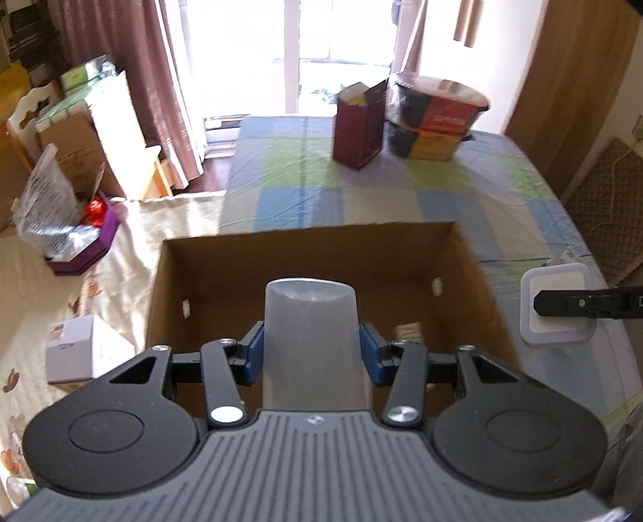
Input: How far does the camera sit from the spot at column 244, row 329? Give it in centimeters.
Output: Around 36.9 cm
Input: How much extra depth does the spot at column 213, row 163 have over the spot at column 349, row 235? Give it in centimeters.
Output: Around 145.5 cm
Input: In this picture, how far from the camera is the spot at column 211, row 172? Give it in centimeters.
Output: Around 173.2 cm
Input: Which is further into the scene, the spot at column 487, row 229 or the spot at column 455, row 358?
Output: The spot at column 487, row 229
